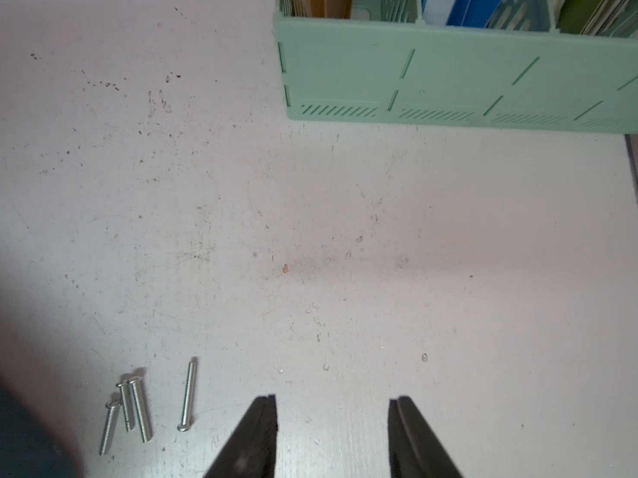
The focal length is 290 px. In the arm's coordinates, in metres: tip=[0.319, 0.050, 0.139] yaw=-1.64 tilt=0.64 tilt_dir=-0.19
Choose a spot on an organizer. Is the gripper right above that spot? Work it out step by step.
Organizer: pixel (394, 69)
Going straight down, the gripper lands at: (325, 350)
Gap right in the picture ≈ 0.041 m
Gap up in the picture ≈ 0.178 m
Picture right, in the arm's axes = (cos(yaw), sin(yaw)) = (cos(-1.64), sin(-1.64)) = (-0.069, -0.998)
Picture up, in the arm's axes = (-sin(yaw), cos(yaw)) = (0.998, -0.069)
Move = gap right * picture right + gap up * picture up = 0.041 * (-0.069, -0.998) + 0.178 * (0.998, -0.069) = (0.175, -0.053) m
Target = tip + move = (0.319, 0.050) + (0.175, -0.053) = (0.494, -0.003) m
Distance to move = sqrt(0.175^2 + (-0.053)^2) = 0.183 m
Lined up (within 0.02 m)? 0.183 >= 0.02, so no
